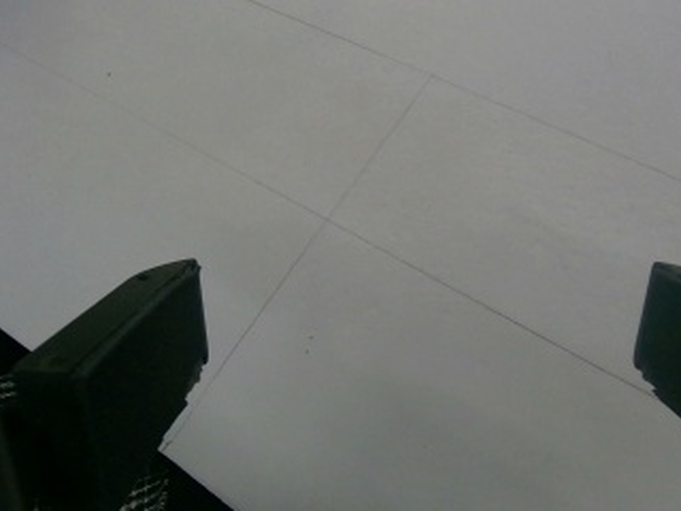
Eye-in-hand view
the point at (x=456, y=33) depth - 0.235 metres
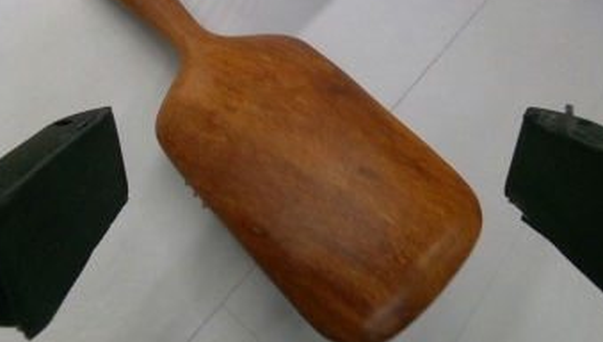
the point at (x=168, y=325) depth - 0.162 metres
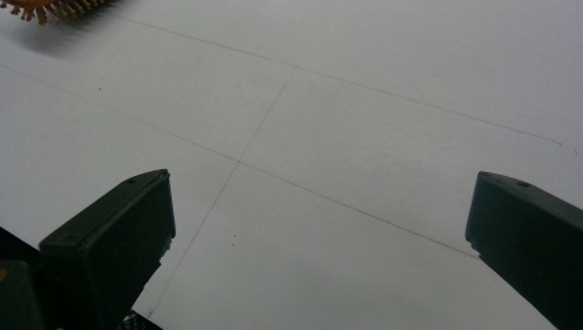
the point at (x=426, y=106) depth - 0.215 metres
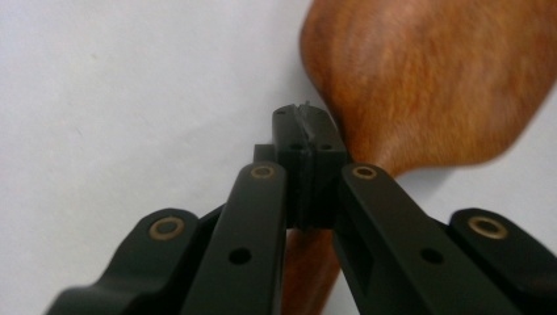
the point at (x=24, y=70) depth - 0.106 metres
